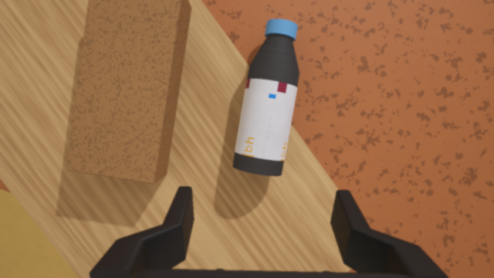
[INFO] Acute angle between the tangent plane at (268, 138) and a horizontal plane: 8 deg
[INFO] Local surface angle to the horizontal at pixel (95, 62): 0 deg
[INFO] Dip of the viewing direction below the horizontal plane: 87 deg
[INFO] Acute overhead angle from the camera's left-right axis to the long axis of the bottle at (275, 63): 80 deg
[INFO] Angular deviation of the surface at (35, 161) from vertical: 90 deg
